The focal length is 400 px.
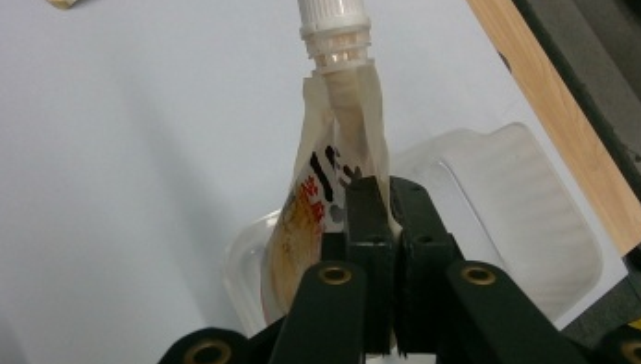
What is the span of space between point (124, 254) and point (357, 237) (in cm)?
25.4

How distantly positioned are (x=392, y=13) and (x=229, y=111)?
0.646 feet

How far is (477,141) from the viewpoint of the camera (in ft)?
1.045

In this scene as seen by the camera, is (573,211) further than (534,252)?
No

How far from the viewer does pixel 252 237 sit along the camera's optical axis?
1.011 feet

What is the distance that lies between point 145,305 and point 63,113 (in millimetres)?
152

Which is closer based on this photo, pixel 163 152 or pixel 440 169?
pixel 163 152

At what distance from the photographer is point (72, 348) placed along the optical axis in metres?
0.264

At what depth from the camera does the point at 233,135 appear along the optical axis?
328 mm

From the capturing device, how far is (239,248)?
304 millimetres

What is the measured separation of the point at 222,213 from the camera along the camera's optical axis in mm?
308

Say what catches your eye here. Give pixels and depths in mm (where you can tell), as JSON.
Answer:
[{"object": "spouted sauce pouch", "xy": [331, 159]}, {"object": "white screw cap", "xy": [326, 0], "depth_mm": 96}, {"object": "clear plastic tray", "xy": [518, 206]}]

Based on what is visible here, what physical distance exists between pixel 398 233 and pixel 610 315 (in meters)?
1.382

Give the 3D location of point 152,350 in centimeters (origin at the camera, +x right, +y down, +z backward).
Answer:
(-11.1, 11.2, -27.3)

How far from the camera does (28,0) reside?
323 millimetres

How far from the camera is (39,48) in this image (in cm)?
31.4

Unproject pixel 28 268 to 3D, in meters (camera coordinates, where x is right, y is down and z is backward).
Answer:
(-0.189, 0.056, -0.272)

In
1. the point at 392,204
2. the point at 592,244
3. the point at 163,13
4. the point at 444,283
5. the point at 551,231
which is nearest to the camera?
the point at 444,283
